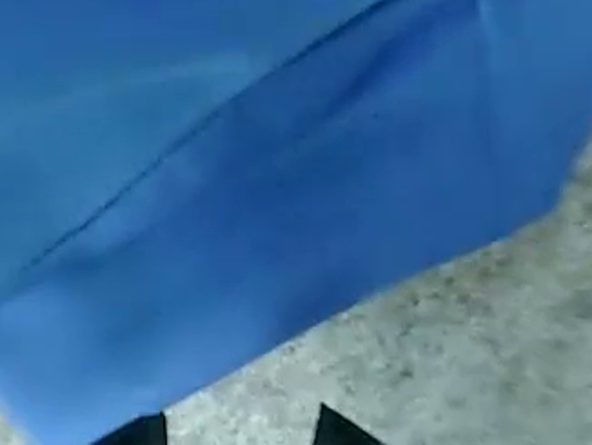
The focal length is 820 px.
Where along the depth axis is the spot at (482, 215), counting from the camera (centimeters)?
Somewhere near 15.1 cm.
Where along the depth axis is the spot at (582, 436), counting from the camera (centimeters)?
Somewhere near 17.9 cm.
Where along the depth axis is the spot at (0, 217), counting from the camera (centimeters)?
Somewhere near 13.5 cm.
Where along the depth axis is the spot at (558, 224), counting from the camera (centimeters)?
Somewhere near 15.5 cm.
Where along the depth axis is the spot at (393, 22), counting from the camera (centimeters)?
Somewhere near 13.4 cm.
